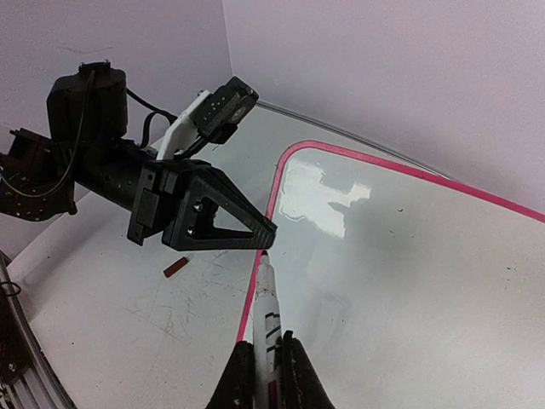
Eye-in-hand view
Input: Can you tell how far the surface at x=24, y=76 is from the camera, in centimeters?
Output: about 38 centimeters
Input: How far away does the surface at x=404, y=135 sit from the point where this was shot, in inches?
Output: about 23 inches
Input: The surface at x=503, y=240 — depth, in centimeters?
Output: about 17 centimeters
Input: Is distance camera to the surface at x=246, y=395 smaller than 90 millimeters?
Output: yes
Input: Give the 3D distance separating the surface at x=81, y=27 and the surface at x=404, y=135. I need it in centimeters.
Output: about 72 centimeters
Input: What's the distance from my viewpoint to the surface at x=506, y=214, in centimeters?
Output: about 16 centimeters
